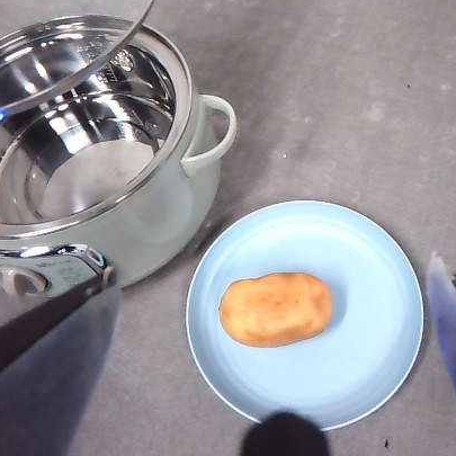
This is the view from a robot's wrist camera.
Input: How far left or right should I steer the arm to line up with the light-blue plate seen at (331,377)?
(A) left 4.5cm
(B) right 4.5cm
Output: (B) right 4.5cm
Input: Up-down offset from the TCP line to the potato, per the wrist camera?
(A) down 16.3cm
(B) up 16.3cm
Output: (A) down 16.3cm
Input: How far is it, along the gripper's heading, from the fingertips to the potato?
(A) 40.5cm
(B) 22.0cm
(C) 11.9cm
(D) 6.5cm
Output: (B) 22.0cm
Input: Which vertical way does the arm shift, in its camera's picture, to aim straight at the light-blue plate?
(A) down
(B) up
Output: (A) down
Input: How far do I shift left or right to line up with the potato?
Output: right 0.3cm
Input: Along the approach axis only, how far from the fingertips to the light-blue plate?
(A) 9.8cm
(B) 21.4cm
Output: (B) 21.4cm
